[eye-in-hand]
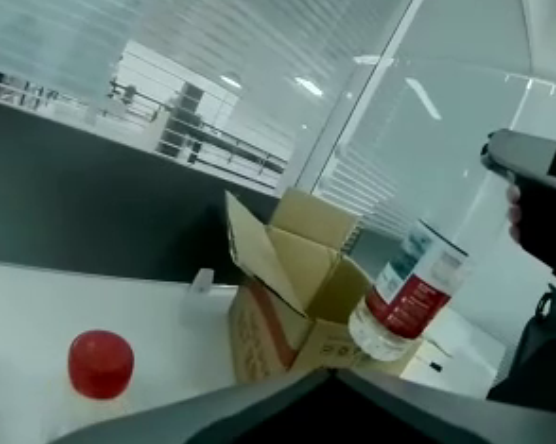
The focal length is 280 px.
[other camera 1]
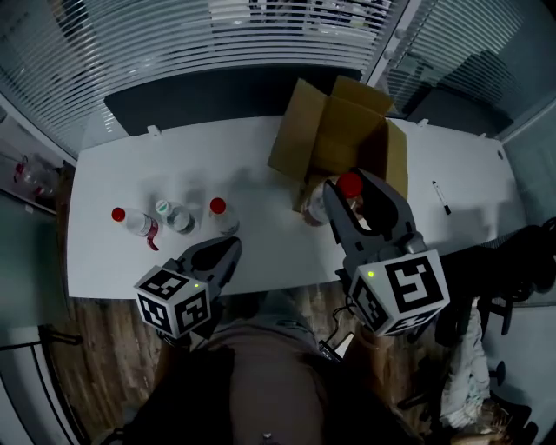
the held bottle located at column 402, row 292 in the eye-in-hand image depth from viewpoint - 0.22 metres
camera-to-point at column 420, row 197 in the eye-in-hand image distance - 1.08 metres
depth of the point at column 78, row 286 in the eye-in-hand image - 0.45 metres
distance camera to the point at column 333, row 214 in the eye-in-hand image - 0.57 metres
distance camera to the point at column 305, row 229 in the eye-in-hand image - 0.58 metres
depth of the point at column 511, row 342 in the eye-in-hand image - 1.17 metres
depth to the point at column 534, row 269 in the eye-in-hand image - 1.17 metres
